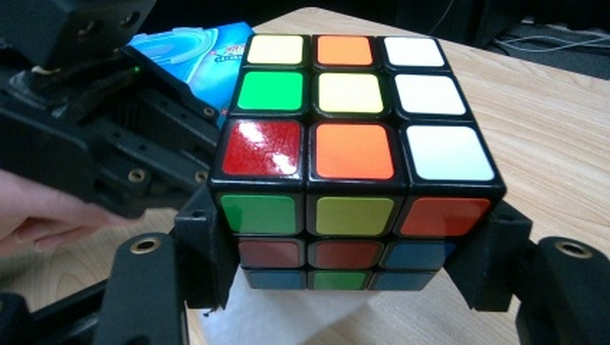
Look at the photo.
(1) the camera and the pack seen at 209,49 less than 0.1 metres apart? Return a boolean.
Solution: False
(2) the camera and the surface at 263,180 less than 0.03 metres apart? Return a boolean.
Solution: False
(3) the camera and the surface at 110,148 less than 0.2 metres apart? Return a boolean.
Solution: True
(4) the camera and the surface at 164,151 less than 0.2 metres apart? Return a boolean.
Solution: True
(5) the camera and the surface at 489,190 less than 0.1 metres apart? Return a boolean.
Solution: True
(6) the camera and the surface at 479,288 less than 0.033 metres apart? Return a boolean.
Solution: False
